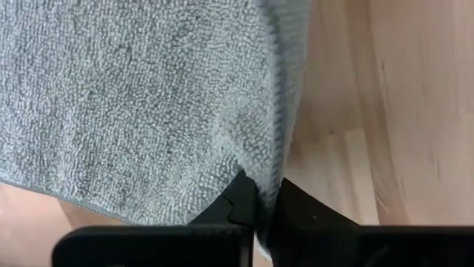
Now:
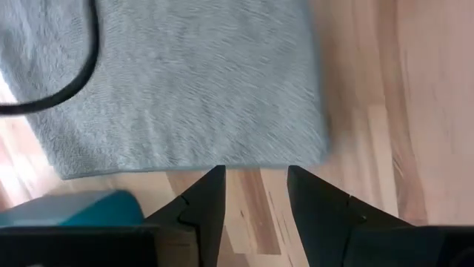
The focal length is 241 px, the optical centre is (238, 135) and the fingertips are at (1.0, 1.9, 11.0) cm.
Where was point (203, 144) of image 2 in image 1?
[142, 190]
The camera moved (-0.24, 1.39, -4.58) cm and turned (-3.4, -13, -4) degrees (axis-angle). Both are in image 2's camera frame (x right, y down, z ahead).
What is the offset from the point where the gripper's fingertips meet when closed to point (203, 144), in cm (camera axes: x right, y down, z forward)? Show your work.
Match in image 1: (142, 190)
Lens distortion: small
Without the rotation = (142, 190) rotated by (3.4, 13, 4) degrees = (199, 168)
Shift in y = 168 - 144 = 24 px
Pixels from centre = 168 - 135 = 33 px
Depth = (focal length · move down - pixels from centre · move ahead) / shift = (241 · 1.39 - 33 · (-4.58)) / 24 = (334.99 - (-151.14)) / 24 = 486.13 / 24 = 20.3 cm
Right of the camera = (x - centre x) · depth / focal length = (203 - 238) · 20.3 / 241 = -2.9 cm
Down from the camera = (y - centre y) · depth / focal length = (144 - 135) · 20.3 / 241 = 0.8 cm
From the fingertips = (right, down, depth) - fingertips = (-2.9, 0.8, 20.3) - (1.0, 1.9, 11.0) = (-3.9, -1.1, 9.3) cm
Between the fingers? no
